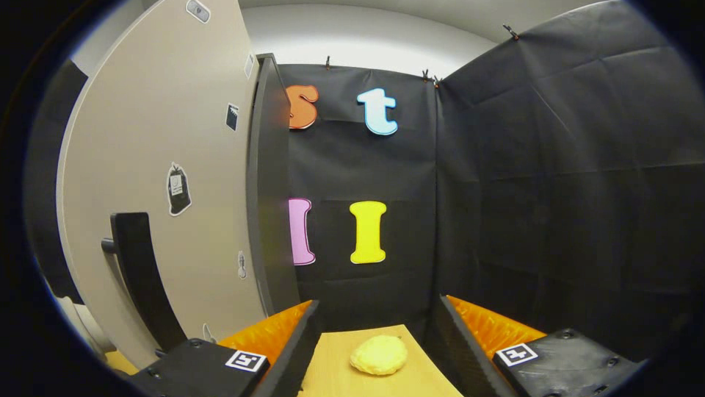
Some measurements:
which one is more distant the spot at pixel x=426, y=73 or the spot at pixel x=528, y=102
The spot at pixel x=426, y=73.
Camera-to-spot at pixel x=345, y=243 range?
104.3 cm.
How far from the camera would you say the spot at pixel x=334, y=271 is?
103.8 cm.
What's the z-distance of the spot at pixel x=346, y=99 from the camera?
101.7 cm.
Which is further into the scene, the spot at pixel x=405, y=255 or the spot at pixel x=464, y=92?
The spot at pixel x=405, y=255.
